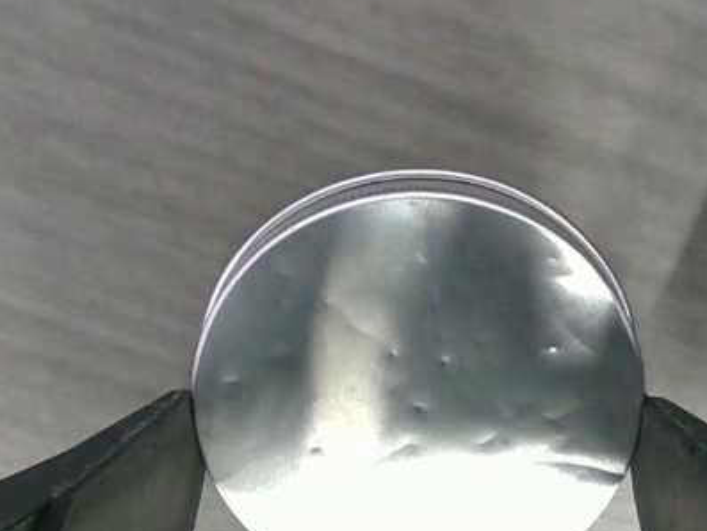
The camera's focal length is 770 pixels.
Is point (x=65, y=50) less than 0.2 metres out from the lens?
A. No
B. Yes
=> B
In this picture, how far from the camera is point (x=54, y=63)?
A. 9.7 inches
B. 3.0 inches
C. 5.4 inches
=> C
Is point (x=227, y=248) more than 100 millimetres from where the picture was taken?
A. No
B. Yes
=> B
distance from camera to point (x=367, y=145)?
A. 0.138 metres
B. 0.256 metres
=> A
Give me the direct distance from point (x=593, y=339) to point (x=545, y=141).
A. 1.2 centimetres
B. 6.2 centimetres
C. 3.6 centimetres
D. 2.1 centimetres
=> C
